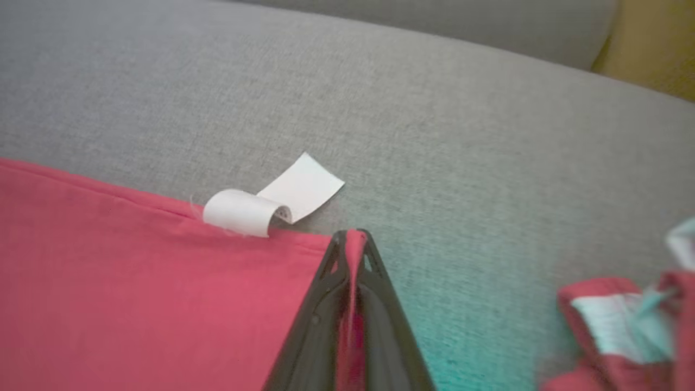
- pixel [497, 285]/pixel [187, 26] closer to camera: Pixel [497, 285].
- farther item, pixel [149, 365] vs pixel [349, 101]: Pixel [349, 101].
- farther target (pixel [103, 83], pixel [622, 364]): Pixel [103, 83].
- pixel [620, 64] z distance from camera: 307 mm.
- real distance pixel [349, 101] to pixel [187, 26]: 129 mm.
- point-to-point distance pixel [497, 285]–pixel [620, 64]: 397 mm.
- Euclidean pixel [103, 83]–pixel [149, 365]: 158 mm.
